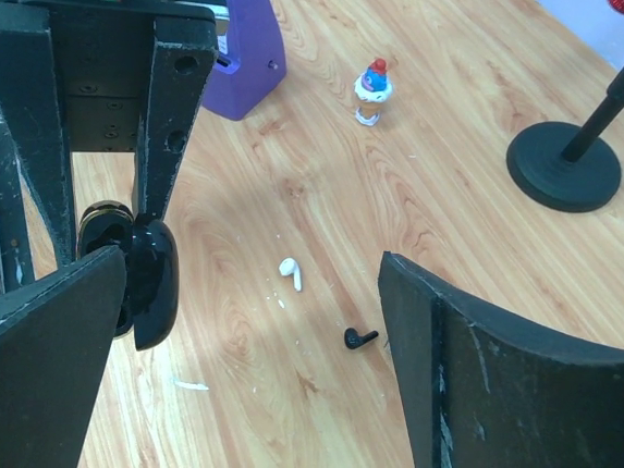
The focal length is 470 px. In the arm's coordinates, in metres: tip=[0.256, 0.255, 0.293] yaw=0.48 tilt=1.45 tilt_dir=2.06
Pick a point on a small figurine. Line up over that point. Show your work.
Small figurine: pixel (374, 89)
Spot straight below the gripper: (269, 410)
Error right in the image ≈ 0.110 m
Error up in the image ≈ 0.301 m
Image right, in the arm's axes = (cos(yaw), sin(yaw)) = (cos(0.48), sin(0.48)) = (0.887, 0.462)
Image up, in the arm's axes = (-sin(yaw), cos(yaw)) = (-0.462, 0.887)
Move = error right * image right + error up * image up = 0.110 * (0.887, 0.462) + 0.301 * (-0.462, 0.887) = (-0.041, 0.318) m
Goal = tip + move = (0.256, 0.255) + (-0.041, 0.318) = (0.215, 0.573) m
Distance to move = sqrt((-0.041)^2 + 0.318^2) = 0.321 m
Already lined up (within 0.02 m)? 0.321 >= 0.02, so no
